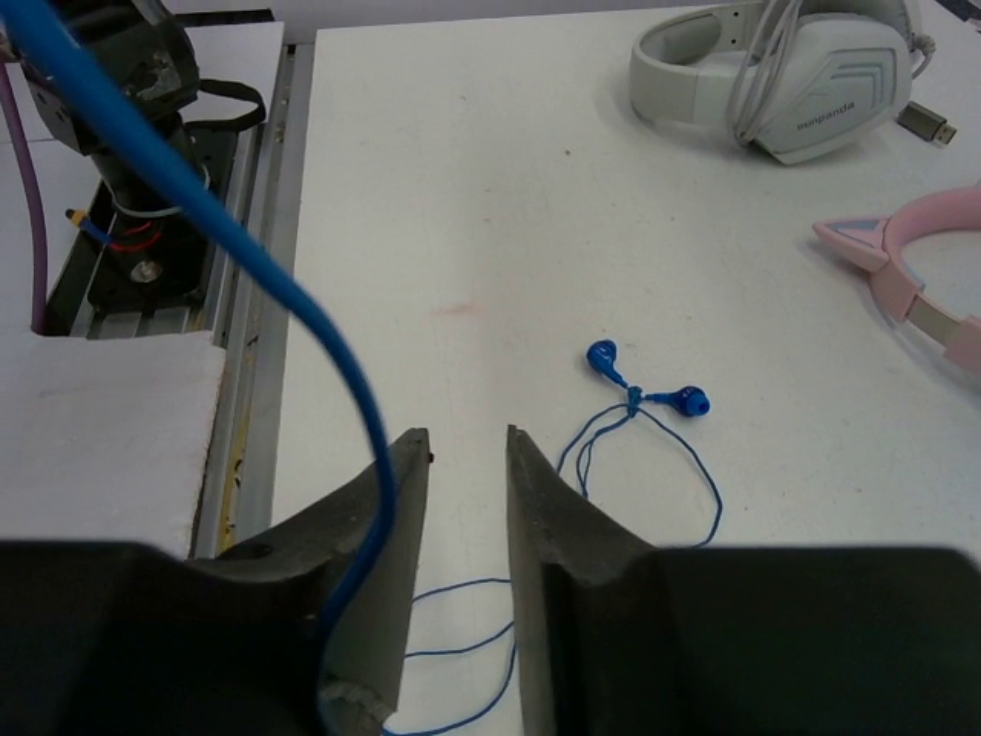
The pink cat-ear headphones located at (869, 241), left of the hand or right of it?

Right

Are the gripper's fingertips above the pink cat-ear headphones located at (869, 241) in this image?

No

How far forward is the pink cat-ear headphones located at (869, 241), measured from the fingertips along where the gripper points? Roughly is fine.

22 cm

